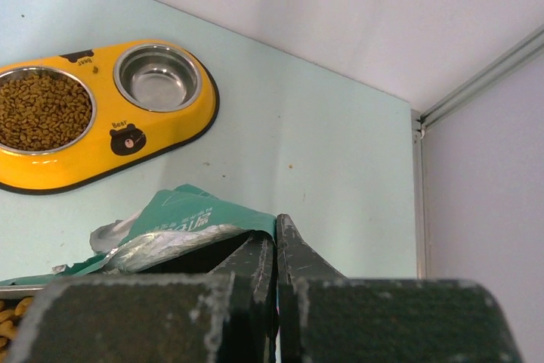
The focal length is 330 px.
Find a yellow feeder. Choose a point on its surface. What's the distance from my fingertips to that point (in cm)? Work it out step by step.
Where the fingertips would meet: at (276, 220), depth ≈ 14.9 cm
Yellow feeder: at (146, 82), depth ≈ 55.3 cm
Forward = object depth − fingertip depth = 55.3 − 14.9 = 40.4 cm
Right of the fingertips ≈ -22.3 cm
Down from the fingertips ≈ -18.8 cm
Total distance = √(forward² + right² + down²) = √(40.4² + (-22.3)² + (-18.8)²) = 49.8 cm
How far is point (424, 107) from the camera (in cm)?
78.9
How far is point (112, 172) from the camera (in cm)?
48.3
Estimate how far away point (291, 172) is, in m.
0.596
